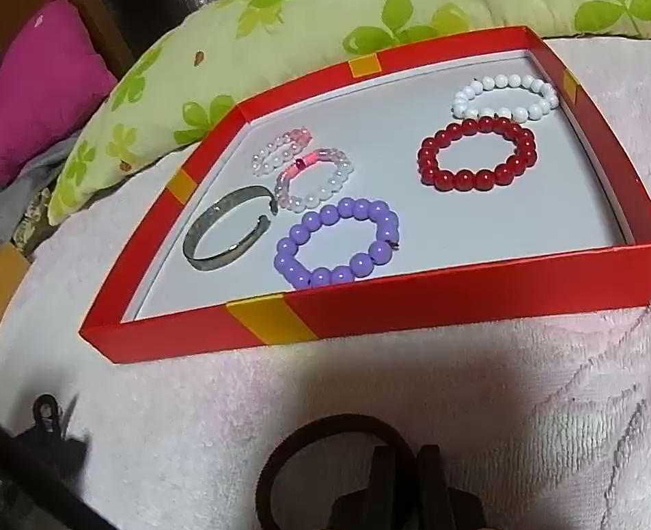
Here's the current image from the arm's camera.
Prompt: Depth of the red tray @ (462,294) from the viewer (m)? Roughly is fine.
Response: ~0.13 m

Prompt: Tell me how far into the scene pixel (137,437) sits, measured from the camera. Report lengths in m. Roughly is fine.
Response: ~0.18 m

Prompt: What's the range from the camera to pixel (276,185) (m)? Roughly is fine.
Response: ~0.25 m

